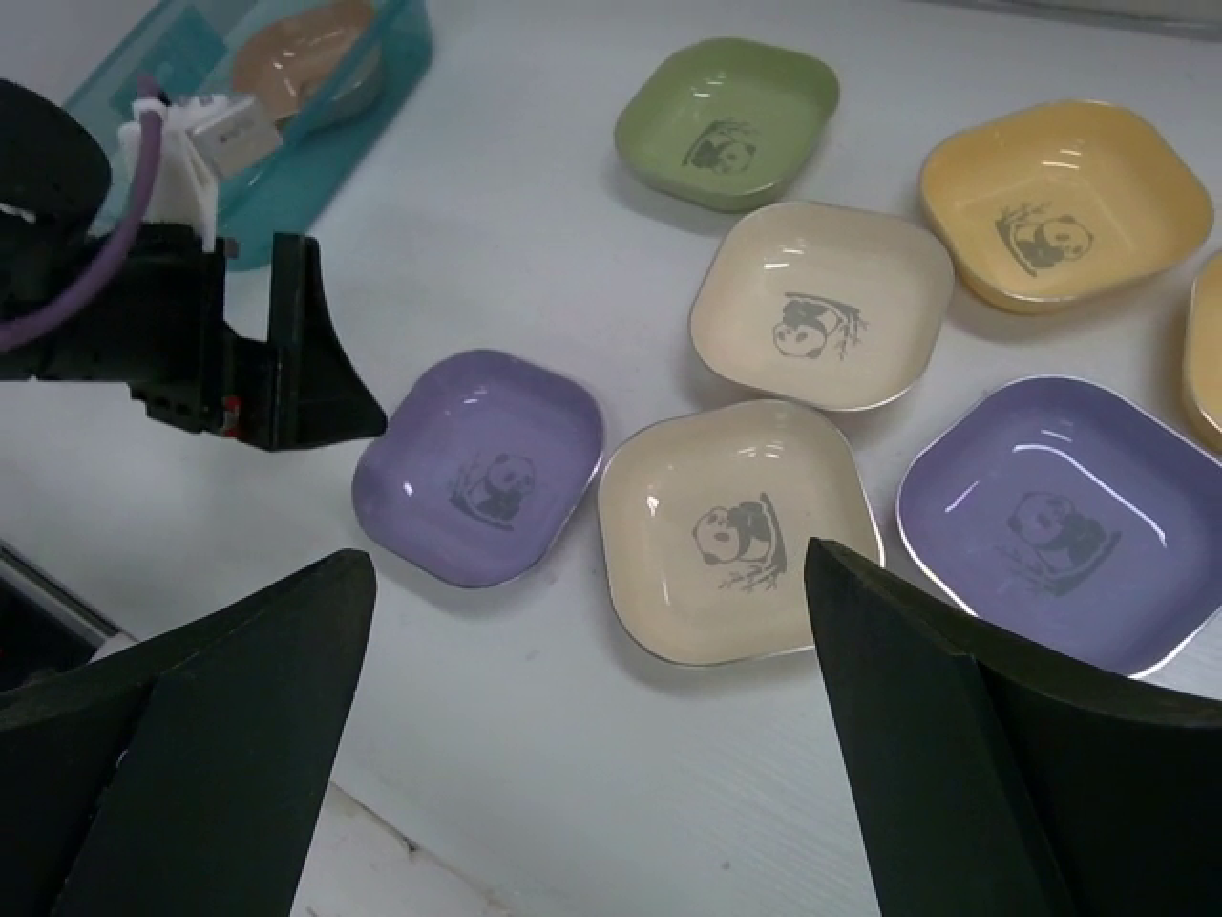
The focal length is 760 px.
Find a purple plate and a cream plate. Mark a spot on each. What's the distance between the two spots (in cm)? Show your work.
Purple plate: at (482, 467), depth ≈ 48.7 cm
Cream plate: at (715, 497), depth ≈ 44.6 cm
Offset in the image plane ≈ 14.6 cm
Depth offset = 48.7 - 44.6 = 4.1 cm
Straight-line distance = sqrt(offset in the image plane^2 + depth offset^2) = sqrt(14.6^2 + 4.1^2) = 15.2 cm
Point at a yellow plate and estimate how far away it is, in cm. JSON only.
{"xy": [1058, 201], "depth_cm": 48.2}
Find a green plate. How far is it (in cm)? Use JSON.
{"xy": [722, 125], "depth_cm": 57.3}
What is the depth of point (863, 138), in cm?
54.0
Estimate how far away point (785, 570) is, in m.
0.420
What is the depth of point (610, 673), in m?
0.416
